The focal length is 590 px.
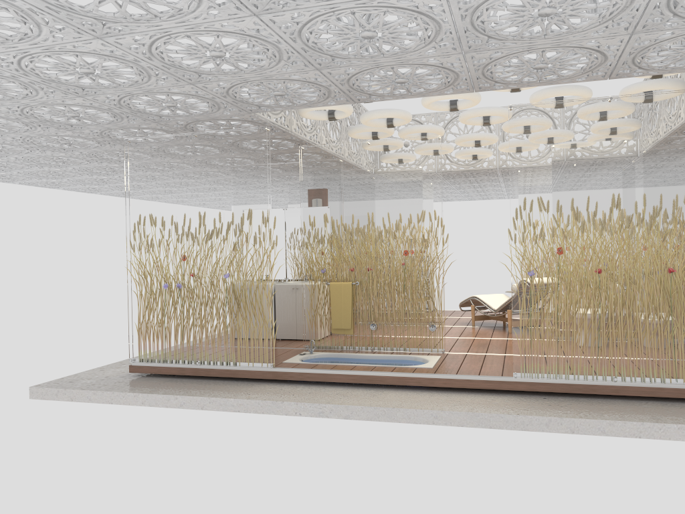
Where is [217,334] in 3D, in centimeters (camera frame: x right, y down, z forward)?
(-138, 86, 657)

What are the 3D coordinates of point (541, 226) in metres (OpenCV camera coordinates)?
(1.87, -0.29, 5.58)

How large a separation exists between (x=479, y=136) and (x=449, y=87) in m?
4.07

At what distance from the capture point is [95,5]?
3652 millimetres

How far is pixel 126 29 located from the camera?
4.05m

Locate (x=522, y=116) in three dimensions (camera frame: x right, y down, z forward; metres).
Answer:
(1.70, -1.33, 5.61)

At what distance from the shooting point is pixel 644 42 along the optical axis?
4566 mm

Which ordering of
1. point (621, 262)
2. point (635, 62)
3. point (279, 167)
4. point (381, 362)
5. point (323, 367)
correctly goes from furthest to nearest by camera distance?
1. point (279, 167)
2. point (381, 362)
3. point (323, 367)
4. point (621, 262)
5. point (635, 62)

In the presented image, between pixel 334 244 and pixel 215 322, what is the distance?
1814 mm

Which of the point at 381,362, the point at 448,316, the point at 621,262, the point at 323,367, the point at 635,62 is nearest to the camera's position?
the point at 635,62

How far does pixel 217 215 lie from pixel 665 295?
4515 millimetres

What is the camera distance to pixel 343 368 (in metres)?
6.33

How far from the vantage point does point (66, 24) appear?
12.9ft

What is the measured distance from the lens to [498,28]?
4171mm

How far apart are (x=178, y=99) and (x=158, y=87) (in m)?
0.49

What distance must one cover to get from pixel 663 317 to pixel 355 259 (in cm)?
346

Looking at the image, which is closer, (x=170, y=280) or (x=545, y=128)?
(x=545, y=128)

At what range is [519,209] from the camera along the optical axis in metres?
5.63

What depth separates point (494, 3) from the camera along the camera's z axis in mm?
3734

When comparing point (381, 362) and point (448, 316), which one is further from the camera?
point (448, 316)

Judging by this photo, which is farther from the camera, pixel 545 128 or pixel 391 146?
pixel 391 146

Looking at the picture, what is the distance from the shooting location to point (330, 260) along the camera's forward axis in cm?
750

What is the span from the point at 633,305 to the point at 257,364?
3790 millimetres
